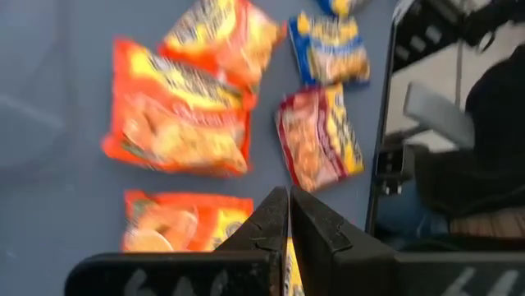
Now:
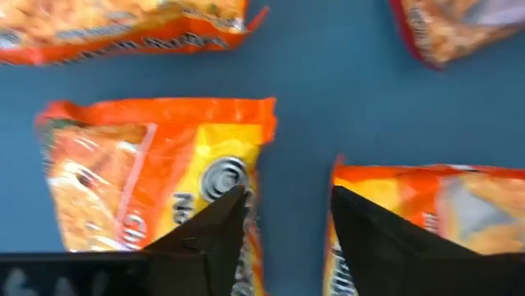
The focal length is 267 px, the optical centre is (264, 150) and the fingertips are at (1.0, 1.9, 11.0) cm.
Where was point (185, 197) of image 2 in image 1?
[217, 239]
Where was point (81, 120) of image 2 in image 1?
[157, 201]
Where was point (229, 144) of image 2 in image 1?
[234, 216]
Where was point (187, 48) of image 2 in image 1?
[215, 175]
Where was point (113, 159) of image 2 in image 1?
[181, 220]
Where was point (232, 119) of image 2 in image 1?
[233, 206]
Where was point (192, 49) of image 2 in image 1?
[216, 176]
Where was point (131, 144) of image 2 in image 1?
[190, 213]
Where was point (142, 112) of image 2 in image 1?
[190, 200]
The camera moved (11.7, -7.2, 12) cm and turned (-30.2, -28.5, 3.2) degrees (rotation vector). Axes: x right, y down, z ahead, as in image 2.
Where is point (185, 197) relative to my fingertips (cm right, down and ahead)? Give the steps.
Match in image 1: (217, 239)
Lens distortion: small
Without the rotation = (217, 239) rotated by (30.2, 28.5, -3.2) degrees = (357, 91)
Shift in x = 357 - 185 = 172 px
Pixels from centre = 357 - 264 = 93 px
Depth = (focal length · move right - pixels from centre · move ahead) / shift = (267 · 11.7 - 93 · 12) / 172 = (3123.9 - 1116) / 172 = 2007.9 / 172 = 11.7 cm
Right of the camera = (x - centre x) · depth / focal length = (185 - 264) · 11.7 / 267 = -3.5 cm
Down from the camera = (y - centre y) · depth / focal length = (197 - 150) · 11.7 / 267 = 2.1 cm
Offset = (right, down, depth) - fingertips = (-3.5, 2.1, 11.7) - (1.0, 1.9, 11.0) = (-4.5, 0.2, 0.7) cm
Between the fingers? maybe
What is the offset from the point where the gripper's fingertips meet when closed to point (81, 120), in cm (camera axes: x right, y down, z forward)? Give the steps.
Match in image 1: (157, 201)
Lens distortion: small
Without the rotation = (157, 201) rotated by (30.2, 28.5, -3.2) degrees = (296, 56)
Shift in x = 296 - 81 = 215 px
Pixels from centre = 296 - 264 = 32 px
Depth = (focal length · move right - pixels from centre · move ahead) / shift = (267 · 11.7 - 32 · 12) / 215 = (3123.9 - 384) / 215 = 2739.9 / 215 = 12.7 cm
Right of the camera = (x - centre x) · depth / focal length = (81 - 264) · 12.7 / 267 = -8.7 cm
Down from the camera = (y - centre y) · depth / focal length = (120 - 150) · 12.7 / 267 = -1.4 cm
Offset = (right, down, depth) - fingertips = (-8.7, -1.4, 12.7) - (1.0, 1.9, 11.0) = (-9.7, -3.3, 1.7) cm
Between the fingers? no
